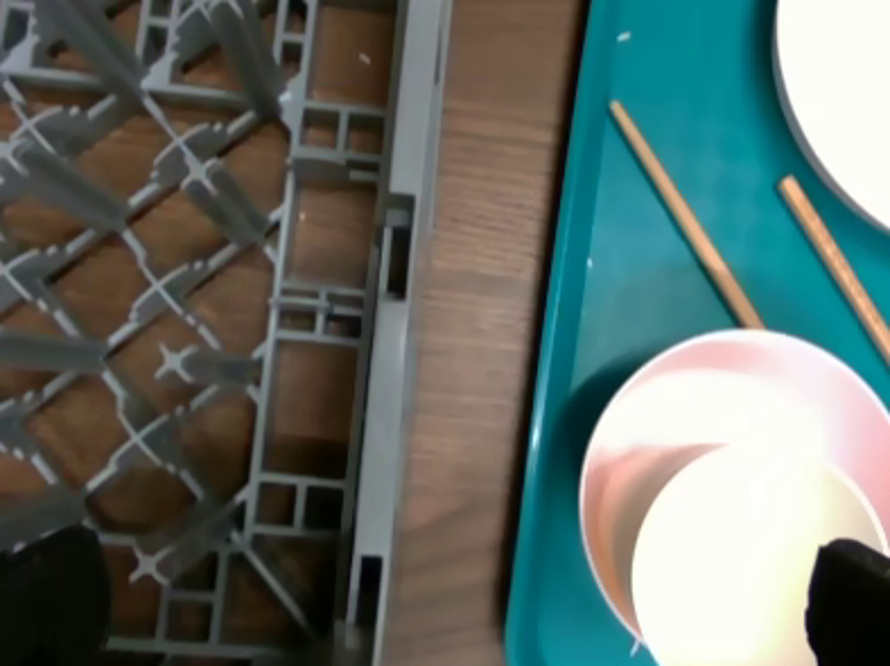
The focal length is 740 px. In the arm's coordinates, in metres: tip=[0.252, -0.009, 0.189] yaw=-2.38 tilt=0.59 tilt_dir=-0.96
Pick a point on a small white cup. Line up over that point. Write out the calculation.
Small white cup: pixel (751, 579)
Spot straight below the gripper: (409, 457)
Offset right in the picture: about 0.097 m
Offset up in the picture: about -0.029 m
Picture right, in the arm's axes = (cos(yaw), sin(yaw)) = (cos(-2.38), sin(-2.38)) = (-0.724, -0.690)
Picture up, in the arm's axes = (-sin(yaw), cos(yaw)) = (0.690, -0.724)
Move = offset right * picture right + offset up * picture up = 0.097 * (-0.724, -0.690) + (-0.029) * (0.690, -0.724) = (-0.090, -0.046) m
Target = tip + move = (0.252, -0.009) + (-0.090, -0.046) = (0.162, -0.055) m
Distance to move = sqrt((-0.090)^2 + (-0.046)^2) = 0.101 m
Lined up to begin with (within 0.02 m)? 0.101 >= 0.02, so no
